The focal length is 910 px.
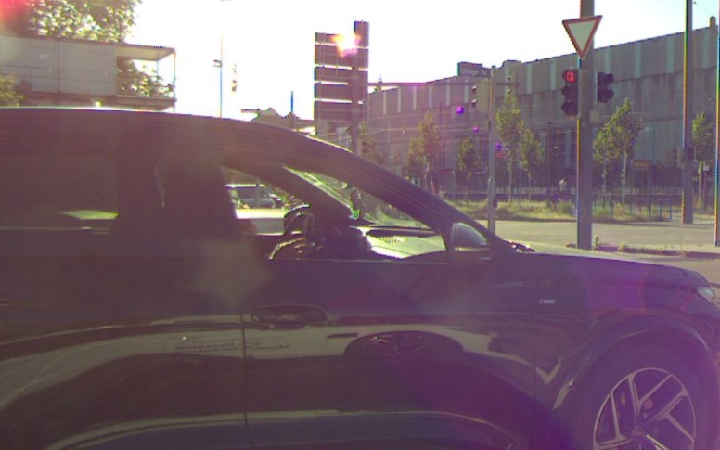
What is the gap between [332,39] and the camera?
33391 millimetres

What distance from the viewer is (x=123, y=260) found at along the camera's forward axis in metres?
3.20

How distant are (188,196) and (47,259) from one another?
1.06m

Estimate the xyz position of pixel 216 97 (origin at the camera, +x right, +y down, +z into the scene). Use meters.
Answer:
(-6.51, -5.81, 44.94)

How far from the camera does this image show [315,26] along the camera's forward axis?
33314mm

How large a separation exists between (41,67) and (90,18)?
24.3m

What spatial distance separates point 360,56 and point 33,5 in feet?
132

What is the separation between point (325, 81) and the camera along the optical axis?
3343cm

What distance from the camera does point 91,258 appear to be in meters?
3.09

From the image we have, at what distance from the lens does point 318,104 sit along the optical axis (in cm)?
3335

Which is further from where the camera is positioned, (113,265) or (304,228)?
(304,228)

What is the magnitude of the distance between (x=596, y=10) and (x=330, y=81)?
1887 cm

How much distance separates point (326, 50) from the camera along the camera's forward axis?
33443mm

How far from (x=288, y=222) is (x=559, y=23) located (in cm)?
1209

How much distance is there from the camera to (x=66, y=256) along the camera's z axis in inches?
122

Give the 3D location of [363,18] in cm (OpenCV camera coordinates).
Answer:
(16, -727, 3364)

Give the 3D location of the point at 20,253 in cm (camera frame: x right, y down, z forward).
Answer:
(-101, 8, 306)

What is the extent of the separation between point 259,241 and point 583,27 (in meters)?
12.1

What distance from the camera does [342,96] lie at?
3352 cm
